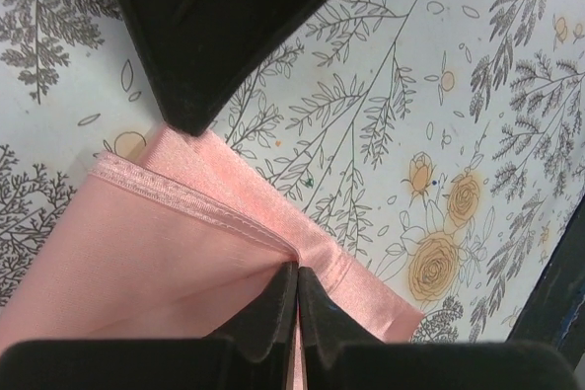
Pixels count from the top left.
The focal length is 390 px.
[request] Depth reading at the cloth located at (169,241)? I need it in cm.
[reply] 12.9 centimetres
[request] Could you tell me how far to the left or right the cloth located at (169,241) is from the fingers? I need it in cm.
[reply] 4.2 centimetres left
